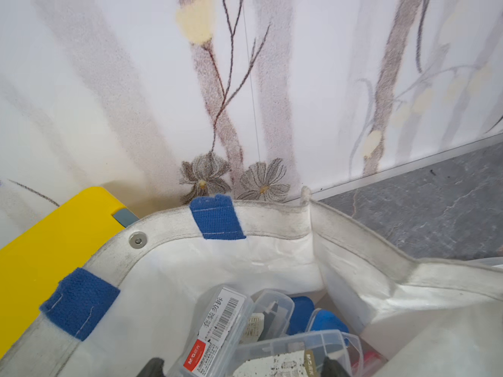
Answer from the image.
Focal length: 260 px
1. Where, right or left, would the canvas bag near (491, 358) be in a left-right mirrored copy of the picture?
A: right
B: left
B
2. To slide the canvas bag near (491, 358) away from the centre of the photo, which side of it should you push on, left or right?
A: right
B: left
B
